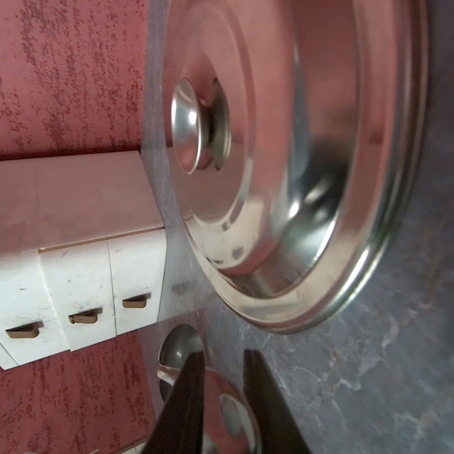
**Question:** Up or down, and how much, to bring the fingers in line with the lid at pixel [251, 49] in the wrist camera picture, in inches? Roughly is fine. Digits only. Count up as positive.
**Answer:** 3

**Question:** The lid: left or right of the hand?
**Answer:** right

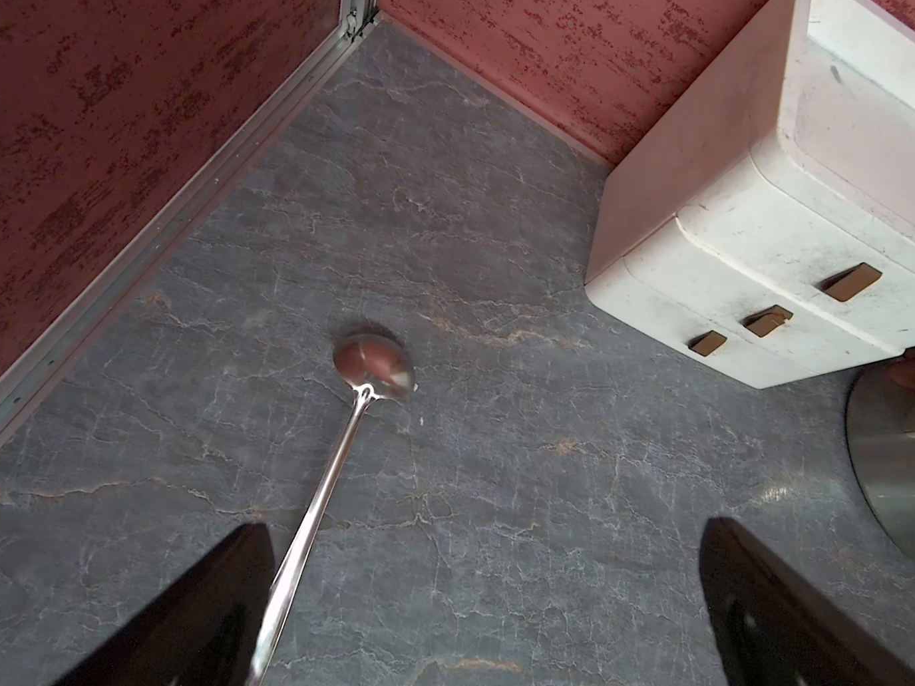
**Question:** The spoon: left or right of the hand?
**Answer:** left

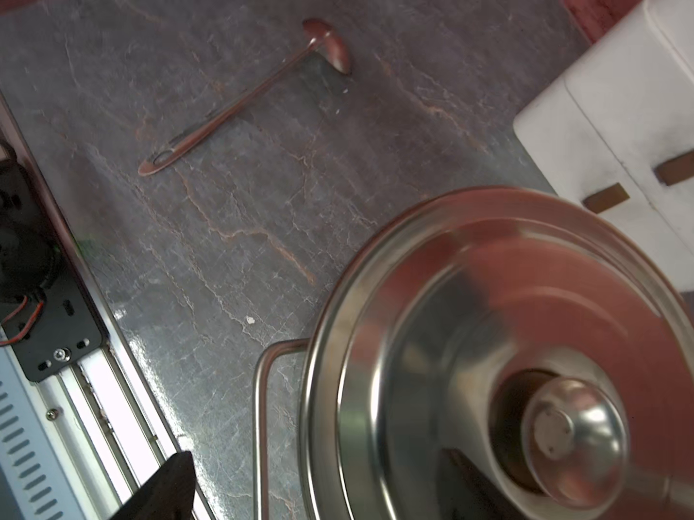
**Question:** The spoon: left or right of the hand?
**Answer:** right

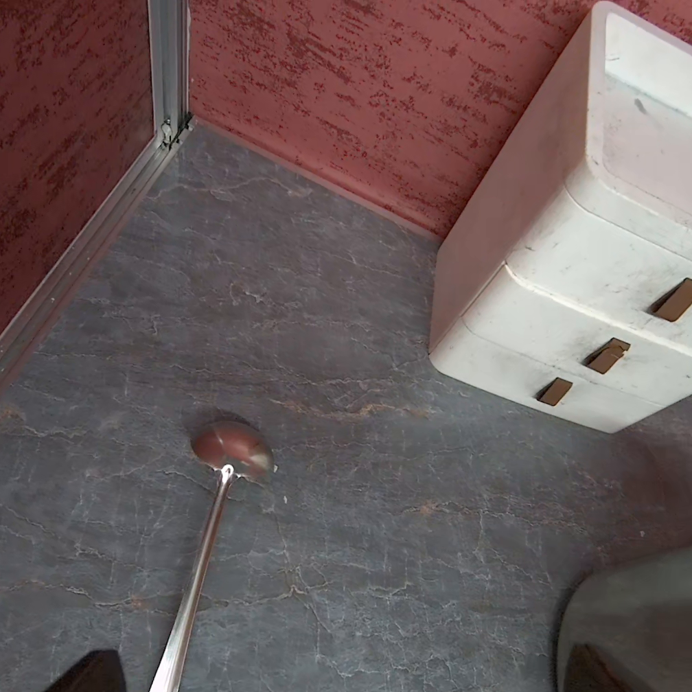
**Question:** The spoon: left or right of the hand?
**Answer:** left

